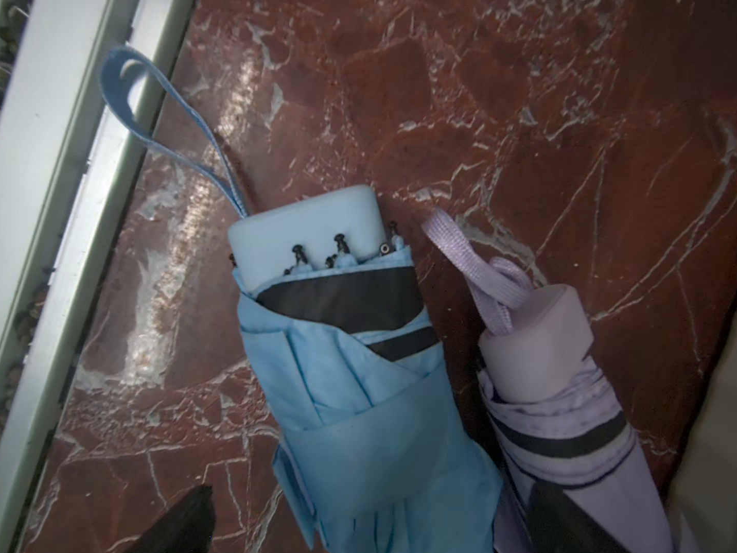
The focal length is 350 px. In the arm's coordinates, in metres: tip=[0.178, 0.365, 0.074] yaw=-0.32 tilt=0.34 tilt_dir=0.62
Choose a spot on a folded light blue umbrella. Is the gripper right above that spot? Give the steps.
Folded light blue umbrella: at (369, 428)
Going straight down, the gripper lands at: (364, 462)
Gap right in the picture ≈ 0.002 m
Gap up in the picture ≈ 0.010 m
Picture right, in the arm's axes = (cos(yaw), sin(yaw)) = (cos(-0.32), sin(-0.32)) = (0.949, -0.315)
Picture up, in the arm's axes = (-sin(yaw), cos(yaw)) = (0.315, 0.949)
Move = gap right × picture right + gap up × picture up = 0.002 × (0.949, -0.315) + 0.010 × (0.315, 0.949) = (0.005, 0.009) m
Goal = tip + move = (0.178, 0.365) + (0.005, 0.009) = (0.183, 0.374) m
Length of the move = √(0.005² + 0.009²) = 0.010 m
Lined up (within 0.02 m)? 0.010 < 0.02, so yes
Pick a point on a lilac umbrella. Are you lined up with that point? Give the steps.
Lilac umbrella: at (561, 417)
Going straight down, the gripper lands at: (364, 462)
Gap right in the picture ≈ 0.070 m
Gap up in the picture ≈ 0.008 m
Picture right, in the arm's axes = (cos(yaw), sin(yaw)) = (cos(-0.32), sin(-0.32)) = (0.949, -0.315)
Picture up, in the arm's axes = (-sin(yaw), cos(yaw)) = (0.315, 0.949)
Move = gap right × picture right + gap up × picture up = 0.070 × (0.949, -0.315) + 0.008 × (0.315, 0.949) = (0.069, -0.014) m
Goal = tip + move = (0.178, 0.365) + (0.069, -0.014) = (0.247, 0.351) m
Length of the move = √(0.069² + (-0.014)²) = 0.070 m
Lined up (within 0.02 m)? 0.070 ≥ 0.02, so no
